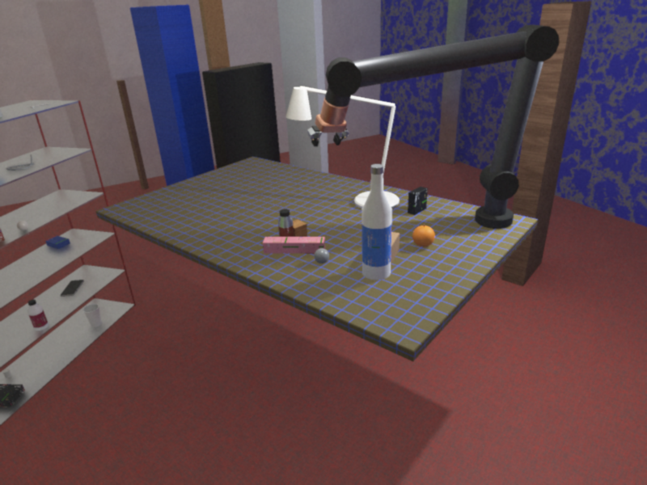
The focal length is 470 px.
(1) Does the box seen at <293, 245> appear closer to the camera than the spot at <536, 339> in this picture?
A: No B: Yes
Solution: B
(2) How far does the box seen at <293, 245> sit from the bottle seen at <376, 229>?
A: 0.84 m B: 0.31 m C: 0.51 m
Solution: B
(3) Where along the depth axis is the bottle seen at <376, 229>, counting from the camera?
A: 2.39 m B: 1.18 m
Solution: B
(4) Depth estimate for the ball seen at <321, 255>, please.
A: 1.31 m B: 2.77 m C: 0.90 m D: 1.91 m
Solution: A
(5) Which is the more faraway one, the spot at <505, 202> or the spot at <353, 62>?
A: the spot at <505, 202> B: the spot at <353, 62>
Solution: A
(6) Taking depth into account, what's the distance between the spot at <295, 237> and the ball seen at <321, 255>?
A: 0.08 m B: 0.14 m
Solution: B
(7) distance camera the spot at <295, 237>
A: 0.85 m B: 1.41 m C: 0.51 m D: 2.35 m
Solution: B
